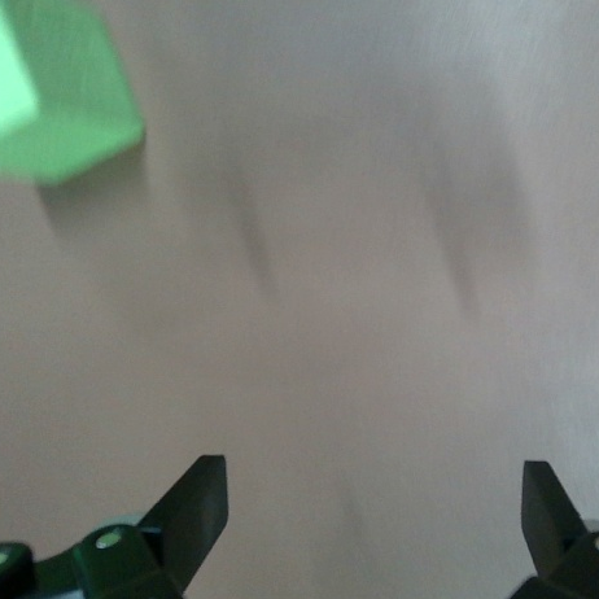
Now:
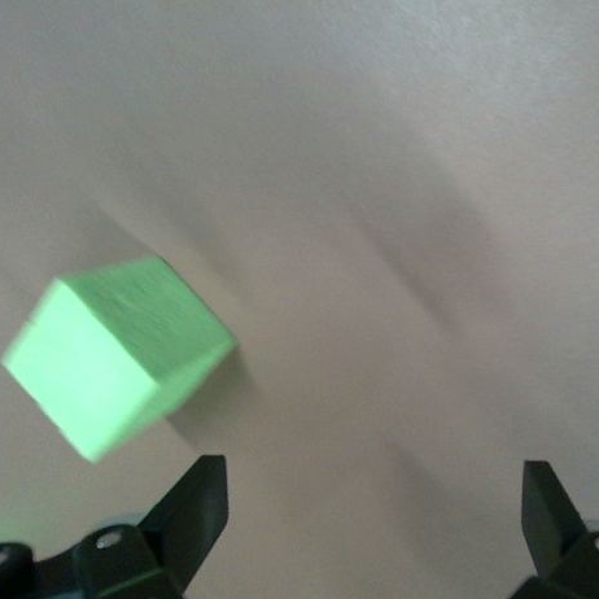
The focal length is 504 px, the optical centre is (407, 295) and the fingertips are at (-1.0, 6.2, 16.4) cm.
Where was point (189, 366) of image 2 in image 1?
[83, 118]
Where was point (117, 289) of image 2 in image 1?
[40, 12]
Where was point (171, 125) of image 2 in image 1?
out of view
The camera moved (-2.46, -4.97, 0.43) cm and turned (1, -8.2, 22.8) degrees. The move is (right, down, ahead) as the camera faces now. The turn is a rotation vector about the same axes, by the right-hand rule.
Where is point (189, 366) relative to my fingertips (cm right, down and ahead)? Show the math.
Same point in image 1: (83, 118)
Lens distortion: small
With the camera's turn undone = (83, 118) rotated by (-1, 8.2, -22.8) degrees = (140, 255)
Shift in y = 255 - 366 = -111 px
Pixels from centre = 255 - 295 = -40 px
Depth = (focal length * move down - pixels from centre * move ahead) / shift = (504 * (-4.97) - (-40) * 0.43) / (-111) = (-2504.88 - (-17.2)) / (-111) = -2487.68 / (-111) = 22.4 cm
Right of the camera = (x - centre x) * depth / focal length = (189 - 407) * 22.4 / 504 = -9.7 cm
Down from the camera = (y - centre y) * depth / focal length = (366 - 295) * 22.4 / 504 = 3.2 cm
Offset = (right, down, depth) - fingertips = (-9.7, 3.2, 22.4) - (-1.0, 6.2, 16.4) = (-8.7, -3.0, 6.0) cm
Between the fingers? no
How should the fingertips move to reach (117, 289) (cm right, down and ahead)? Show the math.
Same point in image 1: (40, 12)
Lens distortion: small
With the camera's turn undone = (40, 12) rotated by (-1, 8.2, -22.8) degrees = (73, 183)
Shift in y = 183 - 289 = -106 px
Pixels from centre = 183 - 295 = -112 px
Depth = (focal length * move down - pixels from centre * move ahead) / shift = (504 * (-4.97) - (-112) * 0.43) / (-106) = (-2504.88 - (-48.16)) / (-106) = -2456.72 / (-106) = 23.2 cm
Right of the camera = (x - centre x) * depth / focal length = (117 - 407) * 23.2 / 504 = -13.3 cm
Down from the camera = (y - centre y) * depth / focal length = (289 - 295) * 23.2 / 504 = -0.3 cm
Offset = (right, down, depth) - fingertips = (-13.3, -0.3, 23.2) - (-1.0, 6.2, 16.4) = (-12.3, -6.5, 6.8) cm
Between the fingers? no
